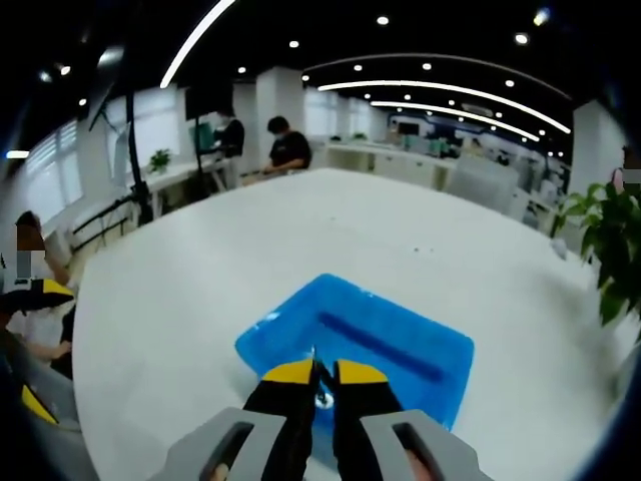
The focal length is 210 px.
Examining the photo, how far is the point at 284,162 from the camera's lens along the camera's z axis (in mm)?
1874

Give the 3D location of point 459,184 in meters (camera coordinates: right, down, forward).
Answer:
(0.842, -0.432, 1.067)

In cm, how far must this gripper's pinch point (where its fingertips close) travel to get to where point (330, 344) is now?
8.9

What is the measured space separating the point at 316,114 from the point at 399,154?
3.31 m

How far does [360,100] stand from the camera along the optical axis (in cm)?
469.3

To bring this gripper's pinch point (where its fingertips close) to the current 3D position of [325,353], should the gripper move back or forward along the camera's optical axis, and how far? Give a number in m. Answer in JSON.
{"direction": "forward", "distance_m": 0.073}

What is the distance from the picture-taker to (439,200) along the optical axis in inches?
26.00

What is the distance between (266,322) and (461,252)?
1.288ft

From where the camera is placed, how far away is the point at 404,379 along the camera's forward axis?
0.553 ft

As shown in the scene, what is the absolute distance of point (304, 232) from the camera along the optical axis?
42.9 centimetres

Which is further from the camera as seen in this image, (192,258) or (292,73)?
(292,73)

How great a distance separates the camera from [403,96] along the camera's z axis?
4.10 m

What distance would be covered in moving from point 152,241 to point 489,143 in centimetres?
571.5

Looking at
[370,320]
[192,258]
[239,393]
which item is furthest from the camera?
[192,258]

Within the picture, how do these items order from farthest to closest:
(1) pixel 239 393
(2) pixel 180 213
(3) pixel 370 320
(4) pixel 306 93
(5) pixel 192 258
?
(4) pixel 306 93 → (2) pixel 180 213 → (5) pixel 192 258 → (3) pixel 370 320 → (1) pixel 239 393

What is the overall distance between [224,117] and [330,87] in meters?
3.53

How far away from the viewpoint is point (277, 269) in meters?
0.32

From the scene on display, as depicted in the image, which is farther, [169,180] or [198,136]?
[169,180]

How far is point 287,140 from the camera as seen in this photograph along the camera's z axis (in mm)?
1798

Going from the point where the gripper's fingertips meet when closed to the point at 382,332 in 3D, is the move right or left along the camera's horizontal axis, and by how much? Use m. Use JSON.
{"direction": "right", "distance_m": 0.055}

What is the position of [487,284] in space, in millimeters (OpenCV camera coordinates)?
(284, 51, 285)

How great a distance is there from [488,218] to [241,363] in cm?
77.4

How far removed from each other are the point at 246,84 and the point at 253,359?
4.87 meters

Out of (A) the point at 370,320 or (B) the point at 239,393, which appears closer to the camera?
(B) the point at 239,393

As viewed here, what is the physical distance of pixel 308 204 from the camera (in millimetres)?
573

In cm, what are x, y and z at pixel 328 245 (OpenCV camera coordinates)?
(0.9, -1.8, 38.7)

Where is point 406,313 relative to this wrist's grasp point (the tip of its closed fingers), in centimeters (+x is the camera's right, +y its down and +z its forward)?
(7.1, -0.9, 5.2)
